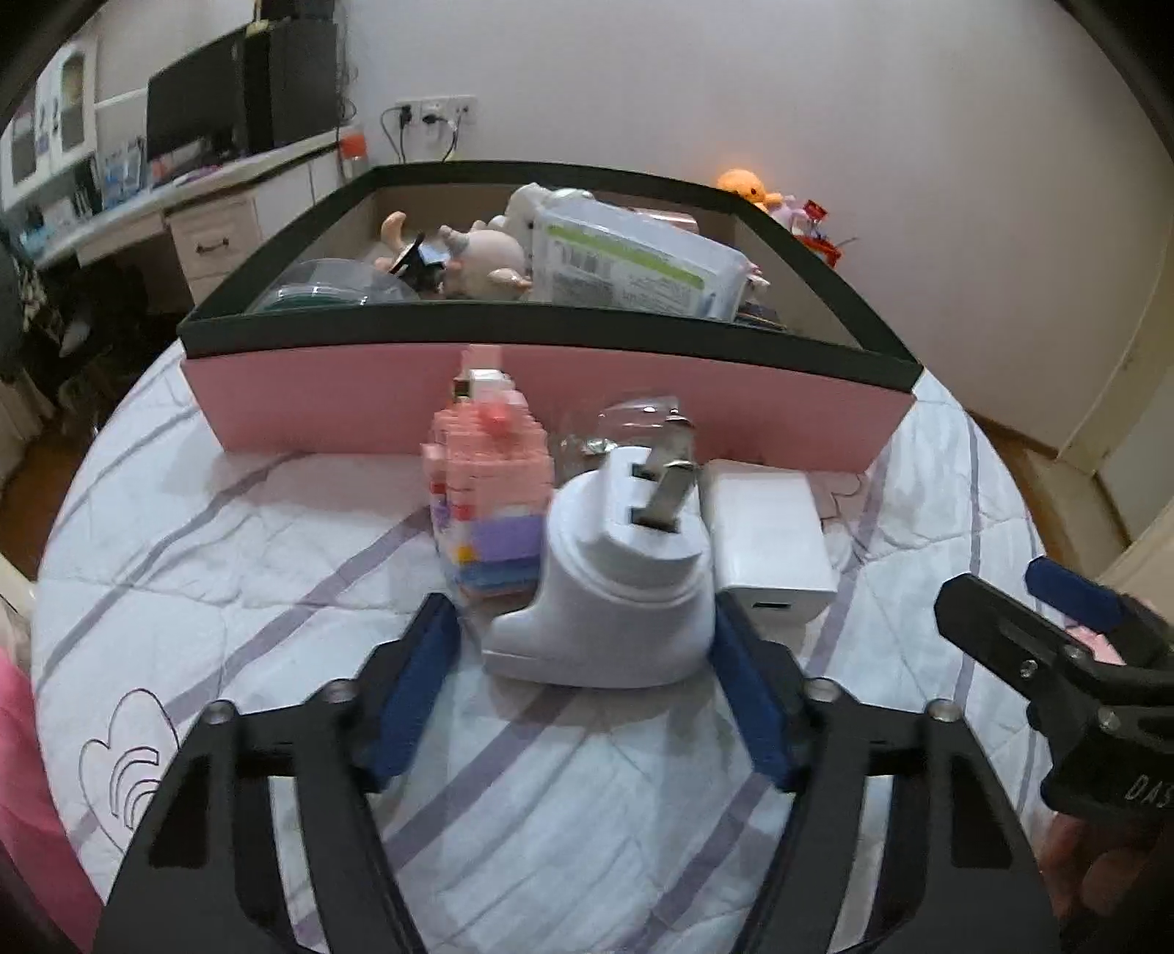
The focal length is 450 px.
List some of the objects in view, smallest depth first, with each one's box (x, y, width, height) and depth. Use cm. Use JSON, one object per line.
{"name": "white power adapter", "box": [481, 447, 233, 241], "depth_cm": 8.7}
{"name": "pink building block toy", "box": [422, 345, 131, 252], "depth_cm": 9.2}
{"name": "clear plastic packaging", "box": [552, 395, 129, 91], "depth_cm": 12.3}
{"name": "clear plastic packaging", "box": [248, 258, 170, 54], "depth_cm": 12.6}
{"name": "white power adapter", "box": [702, 460, 134, 165], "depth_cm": 12.7}
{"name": "pink and black box", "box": [180, 161, 742, 312], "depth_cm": 13.9}
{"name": "clear plastic packaging", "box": [531, 199, 223, 122], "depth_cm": 16.7}
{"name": "orange plush toy", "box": [716, 169, 67, 43], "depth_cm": 92.4}

